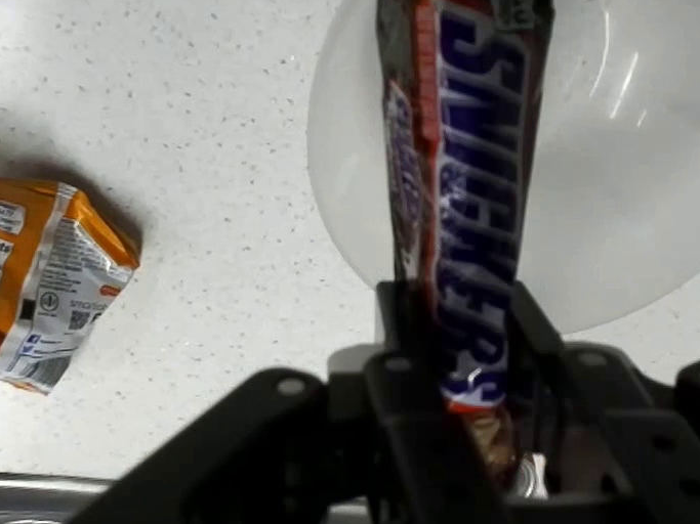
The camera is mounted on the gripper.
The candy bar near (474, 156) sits 0.140 m from the camera.
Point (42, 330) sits 0.341 m from the camera.
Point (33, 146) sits 0.340 m from the camera.
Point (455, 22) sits 0.134 m from the camera.
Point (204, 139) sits 0.352 m from the camera.
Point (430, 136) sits 0.140 m from the camera.
